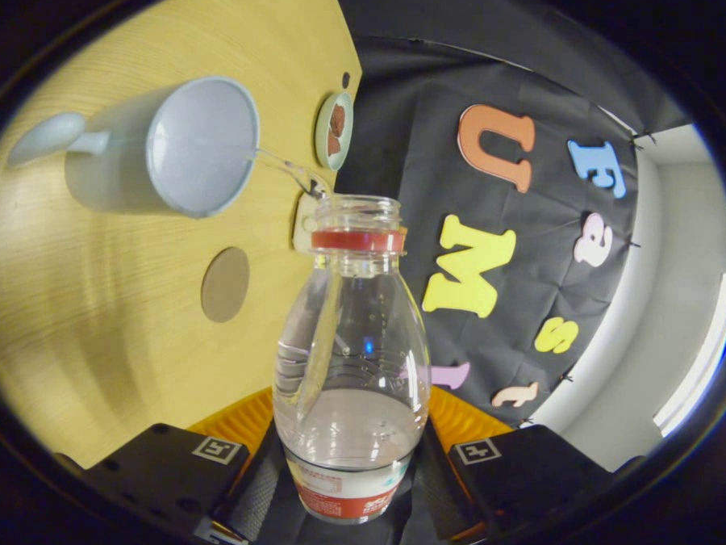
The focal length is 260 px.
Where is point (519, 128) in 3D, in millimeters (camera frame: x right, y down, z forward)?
(538, -560, 652)

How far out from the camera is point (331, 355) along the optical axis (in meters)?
0.08

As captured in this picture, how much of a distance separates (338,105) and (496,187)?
1.850 feet

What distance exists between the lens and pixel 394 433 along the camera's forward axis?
0.07 m

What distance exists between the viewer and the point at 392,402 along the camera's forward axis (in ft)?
0.26

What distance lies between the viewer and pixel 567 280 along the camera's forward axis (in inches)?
32.97

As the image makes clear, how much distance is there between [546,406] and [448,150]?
1.64 metres

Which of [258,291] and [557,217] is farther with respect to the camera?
[557,217]

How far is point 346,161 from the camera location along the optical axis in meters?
0.72

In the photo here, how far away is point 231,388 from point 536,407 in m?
1.60

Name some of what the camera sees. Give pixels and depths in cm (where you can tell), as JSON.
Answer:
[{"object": "pale grey cup", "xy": [181, 146]}, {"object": "small round dish", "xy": [334, 128]}, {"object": "clear plastic bottle", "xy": [351, 358]}, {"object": "wooden table", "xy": [93, 301]}, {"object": "round brown coaster", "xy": [226, 283], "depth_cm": 29.0}]

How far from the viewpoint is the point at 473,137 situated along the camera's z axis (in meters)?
0.68

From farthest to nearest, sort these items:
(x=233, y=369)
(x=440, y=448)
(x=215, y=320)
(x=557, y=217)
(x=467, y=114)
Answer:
1. (x=557, y=217)
2. (x=467, y=114)
3. (x=233, y=369)
4. (x=215, y=320)
5. (x=440, y=448)

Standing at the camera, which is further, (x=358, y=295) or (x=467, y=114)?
(x=467, y=114)

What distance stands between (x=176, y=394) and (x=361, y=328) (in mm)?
273

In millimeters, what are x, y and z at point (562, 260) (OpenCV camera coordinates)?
(774, -58, 811)

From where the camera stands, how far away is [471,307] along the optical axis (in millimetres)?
872

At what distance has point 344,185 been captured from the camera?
741mm
